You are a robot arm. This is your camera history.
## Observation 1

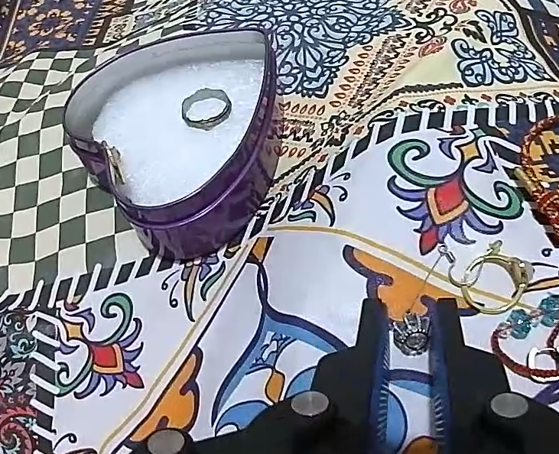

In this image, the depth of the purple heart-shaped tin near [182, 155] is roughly 7.3 in.
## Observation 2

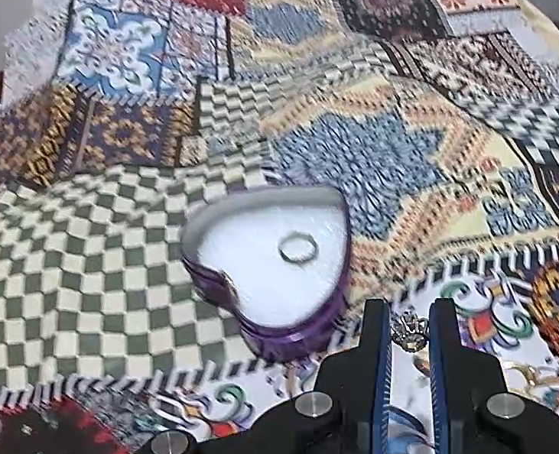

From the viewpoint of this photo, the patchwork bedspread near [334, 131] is 14.3 in away.
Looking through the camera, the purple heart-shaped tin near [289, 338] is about 9.1 in away.
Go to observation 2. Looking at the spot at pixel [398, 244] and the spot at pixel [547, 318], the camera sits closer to the spot at pixel [547, 318].
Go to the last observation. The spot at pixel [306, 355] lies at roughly 9.6 in from the camera.
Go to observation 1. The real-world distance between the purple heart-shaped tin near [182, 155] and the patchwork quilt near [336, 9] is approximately 5.1 in.
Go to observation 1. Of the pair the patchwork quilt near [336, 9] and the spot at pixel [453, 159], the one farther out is the patchwork quilt near [336, 9].
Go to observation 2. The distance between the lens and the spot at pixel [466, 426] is 2.9 in.
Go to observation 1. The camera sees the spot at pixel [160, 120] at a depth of 7.9 in.
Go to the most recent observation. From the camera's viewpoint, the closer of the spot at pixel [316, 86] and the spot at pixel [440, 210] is the spot at pixel [440, 210].
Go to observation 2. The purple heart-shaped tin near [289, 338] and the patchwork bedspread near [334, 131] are 7.5 in apart.
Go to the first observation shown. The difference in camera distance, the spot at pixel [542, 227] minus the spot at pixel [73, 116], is -2.5 in.
